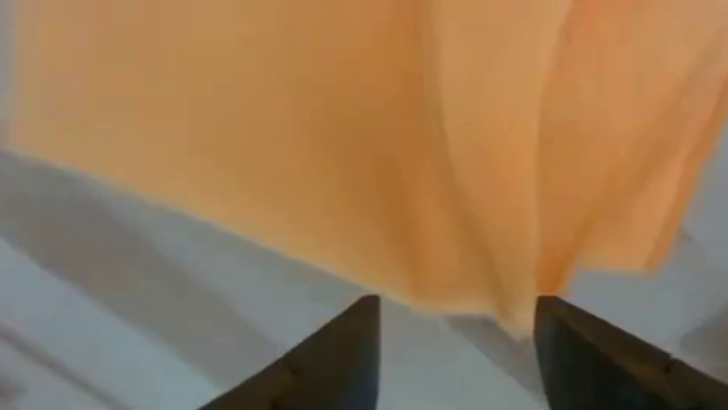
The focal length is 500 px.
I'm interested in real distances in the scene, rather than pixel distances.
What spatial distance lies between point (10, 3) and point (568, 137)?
0.172 m

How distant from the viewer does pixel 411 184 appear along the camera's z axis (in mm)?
165

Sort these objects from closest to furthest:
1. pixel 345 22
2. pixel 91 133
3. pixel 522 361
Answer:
pixel 345 22 < pixel 91 133 < pixel 522 361

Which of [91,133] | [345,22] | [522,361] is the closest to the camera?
[345,22]

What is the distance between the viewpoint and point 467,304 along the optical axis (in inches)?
7.09

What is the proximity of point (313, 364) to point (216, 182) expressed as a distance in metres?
0.114

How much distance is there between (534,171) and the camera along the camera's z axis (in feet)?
0.524

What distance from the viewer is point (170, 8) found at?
0.153m

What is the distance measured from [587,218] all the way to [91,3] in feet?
0.549

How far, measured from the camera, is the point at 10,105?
0.169 meters

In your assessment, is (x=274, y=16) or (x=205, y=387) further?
(x=205, y=387)

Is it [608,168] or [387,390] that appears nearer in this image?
[608,168]

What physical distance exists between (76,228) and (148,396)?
0.078 m

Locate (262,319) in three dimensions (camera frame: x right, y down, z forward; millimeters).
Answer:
(-38, 44, 194)

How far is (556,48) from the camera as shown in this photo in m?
0.145

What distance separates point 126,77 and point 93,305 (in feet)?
0.295

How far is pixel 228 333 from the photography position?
0.197 metres

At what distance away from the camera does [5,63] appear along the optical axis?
164 millimetres

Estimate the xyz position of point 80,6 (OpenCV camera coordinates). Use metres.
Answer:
(-0.082, -0.057, 0.156)

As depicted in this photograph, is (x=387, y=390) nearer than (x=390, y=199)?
No

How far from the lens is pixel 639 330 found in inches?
7.13

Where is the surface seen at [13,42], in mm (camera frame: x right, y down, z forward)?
(-105, -48, 162)
